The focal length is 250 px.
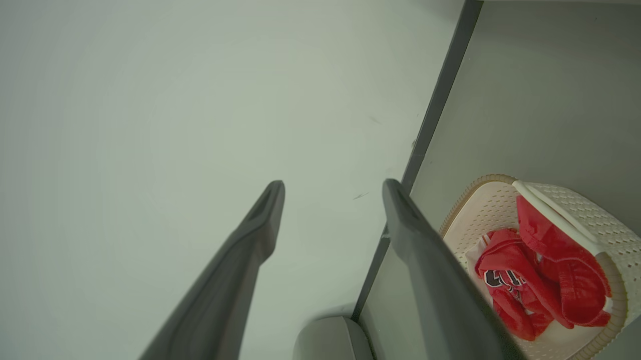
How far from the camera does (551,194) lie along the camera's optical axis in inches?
10.87

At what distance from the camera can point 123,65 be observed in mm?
438

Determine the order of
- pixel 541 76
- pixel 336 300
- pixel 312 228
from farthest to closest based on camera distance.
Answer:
pixel 336 300 → pixel 312 228 → pixel 541 76

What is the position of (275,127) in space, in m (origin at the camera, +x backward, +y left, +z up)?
(-0.577, 0.108, 0.116)

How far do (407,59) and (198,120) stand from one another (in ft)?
1.567

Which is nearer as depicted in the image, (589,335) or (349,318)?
(589,335)

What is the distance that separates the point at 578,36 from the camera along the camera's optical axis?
348 mm

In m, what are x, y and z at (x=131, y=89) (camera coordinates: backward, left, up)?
(-0.464, 0.365, 0.170)

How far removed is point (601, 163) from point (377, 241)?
0.678 metres

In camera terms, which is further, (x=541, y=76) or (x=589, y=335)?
(x=541, y=76)

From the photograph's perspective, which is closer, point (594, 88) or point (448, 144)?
point (594, 88)

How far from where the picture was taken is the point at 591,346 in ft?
0.926

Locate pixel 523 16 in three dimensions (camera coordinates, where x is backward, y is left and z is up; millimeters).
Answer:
(-428, -361, 290)

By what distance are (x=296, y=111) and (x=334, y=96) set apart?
0.307 feet

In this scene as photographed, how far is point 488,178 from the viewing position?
33.7 centimetres

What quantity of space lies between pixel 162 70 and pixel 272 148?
0.882 feet

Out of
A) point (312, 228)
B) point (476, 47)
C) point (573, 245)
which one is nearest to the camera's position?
point (573, 245)

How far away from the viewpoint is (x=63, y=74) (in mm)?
421

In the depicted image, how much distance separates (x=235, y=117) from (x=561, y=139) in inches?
23.42

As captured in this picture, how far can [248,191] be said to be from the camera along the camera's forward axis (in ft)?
2.209

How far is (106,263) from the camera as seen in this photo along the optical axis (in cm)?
70.6

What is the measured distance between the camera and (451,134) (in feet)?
2.021

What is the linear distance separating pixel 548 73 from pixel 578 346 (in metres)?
0.420
